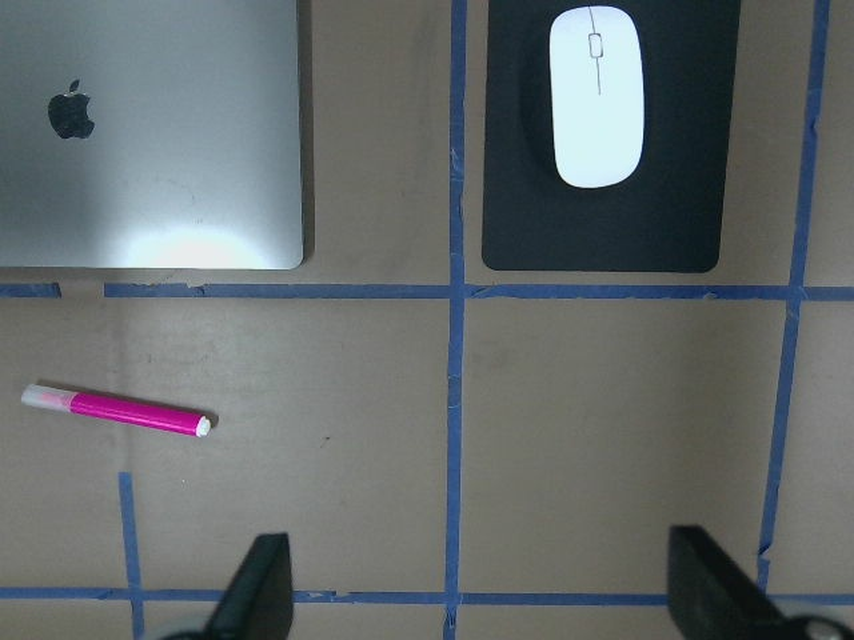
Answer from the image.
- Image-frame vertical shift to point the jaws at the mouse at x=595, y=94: up
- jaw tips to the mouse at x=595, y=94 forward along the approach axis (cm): 25.2
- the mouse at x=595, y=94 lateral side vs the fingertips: right
